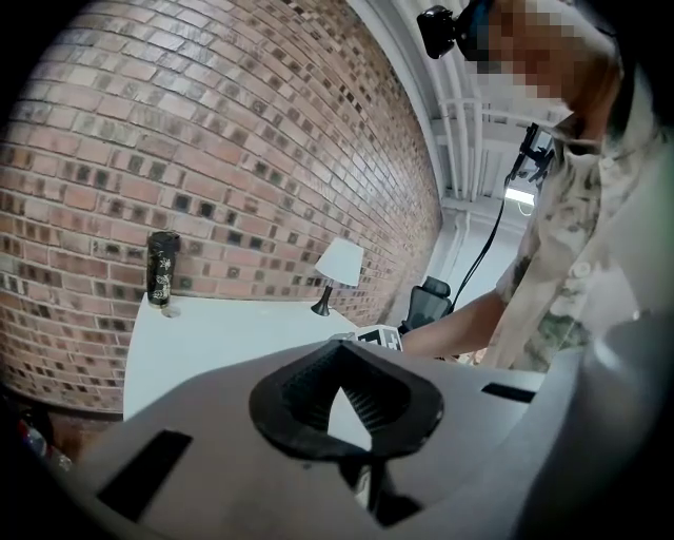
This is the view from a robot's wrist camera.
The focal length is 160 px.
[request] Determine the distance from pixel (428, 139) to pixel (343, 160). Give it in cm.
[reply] 128.8 cm.
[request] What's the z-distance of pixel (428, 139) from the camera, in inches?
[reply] 47.4 in.
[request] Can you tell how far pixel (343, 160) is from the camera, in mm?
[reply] 666 mm.
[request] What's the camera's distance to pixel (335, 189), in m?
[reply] 0.698 m.
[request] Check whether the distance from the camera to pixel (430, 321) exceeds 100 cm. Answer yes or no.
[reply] Yes.
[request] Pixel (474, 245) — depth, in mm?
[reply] 2282 mm.
